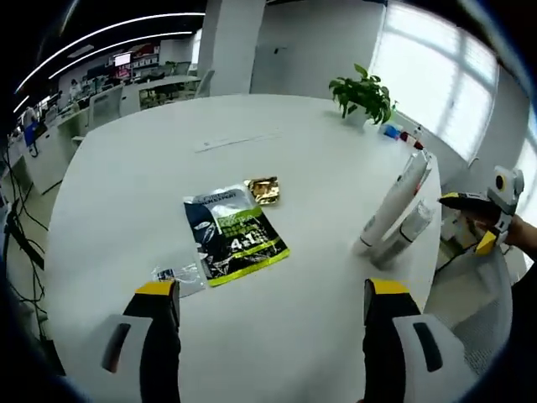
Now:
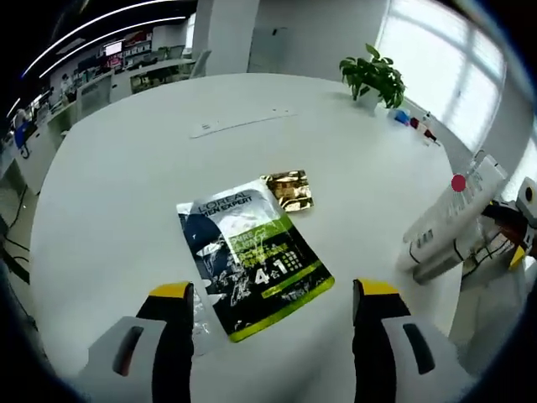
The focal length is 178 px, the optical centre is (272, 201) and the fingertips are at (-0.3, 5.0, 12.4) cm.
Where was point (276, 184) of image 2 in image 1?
[254, 186]
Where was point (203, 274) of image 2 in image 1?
[197, 239]
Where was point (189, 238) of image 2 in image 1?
[190, 218]
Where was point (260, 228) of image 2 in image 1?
[239, 214]
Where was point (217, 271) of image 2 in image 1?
[207, 239]
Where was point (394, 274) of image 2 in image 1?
[351, 257]
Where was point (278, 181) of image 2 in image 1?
[256, 184]
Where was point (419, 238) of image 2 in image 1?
[366, 224]
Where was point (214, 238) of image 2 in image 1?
[207, 218]
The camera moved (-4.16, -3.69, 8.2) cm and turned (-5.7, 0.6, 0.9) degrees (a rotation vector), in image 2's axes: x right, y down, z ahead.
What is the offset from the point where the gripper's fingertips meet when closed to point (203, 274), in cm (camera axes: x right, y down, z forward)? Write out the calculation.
In image 1: (197, 239)
Lens distortion: large, but it has little effect on this depth
With the camera's turn undone = (197, 239) rotated by (5.7, -0.6, -0.9) degrees = (197, 222)
Parallax in y = 222 - 274 = -52 px
Pixels from centre = 222 - 201 = 21 px
Depth = (focal length × move down - pixels from centre × move ahead) / parallax = (178 × (-3.69) - 21 × 8.2) / (-52) = (-656.82 - 172.2) / (-52) = -829.02 / (-52) = 15.9 cm
Right of the camera ≈ -6.9 cm
Down from the camera ≈ 7.4 cm
From the fingertips = (right, down, depth) - fingertips = (-6.9, 7.4, 15.9) - (-0.3, 5.0, 12.4) = (-6.6, 2.4, 3.5) cm
Between the fingers? no
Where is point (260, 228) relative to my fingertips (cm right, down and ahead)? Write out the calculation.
In image 1: (239, 214)
Lens distortion: small
With the camera's turn undone = (239, 214) rotated by (5.7, -0.6, -0.9) degrees = (237, 197)
Parallax in y = 197 - 228 = -31 px
Pixels from centre = 197 - 201 = -4 px
Depth = (focal length × move down - pixels from centre × move ahead) / parallax = (178 × (-3.69) - (-4) × 8.2) / (-31) = (-656.82 - (-32.8)) / (-31) = -624.02 / (-31) = 20.1 cm
Right of the camera ≈ -1.3 cm
Down from the camera ≈ 3.2 cm
From the fingertips = (right, down, depth) - fingertips = (-1.3, 3.2, 20.1) - (-0.3, 5.0, 12.4) = (-1.0, -1.8, 7.7) cm
Between the fingers? no
